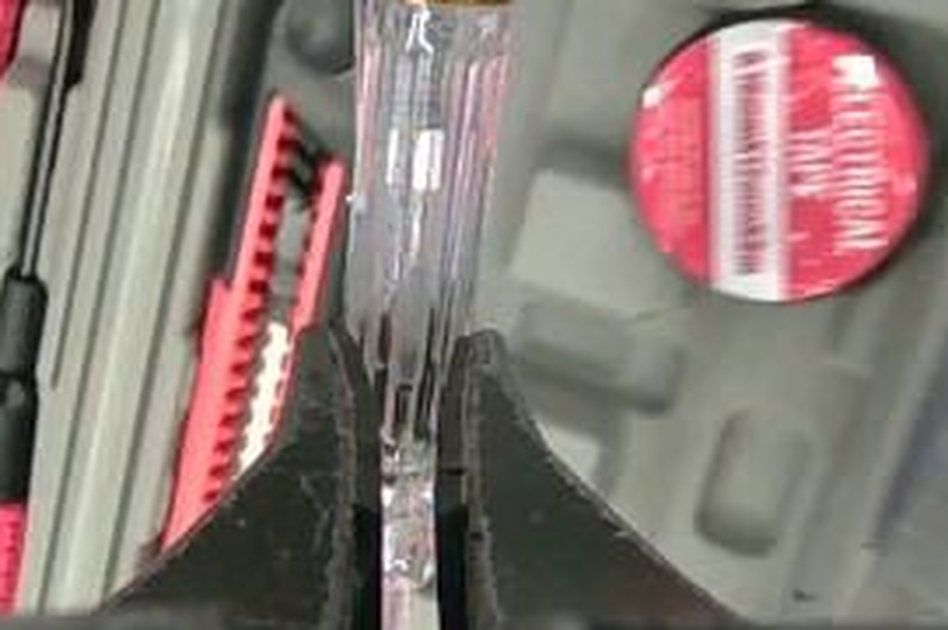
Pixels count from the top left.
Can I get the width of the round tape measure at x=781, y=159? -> Approximately 1.7 inches.
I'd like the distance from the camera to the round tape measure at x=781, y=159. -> Approximately 7.9 inches.
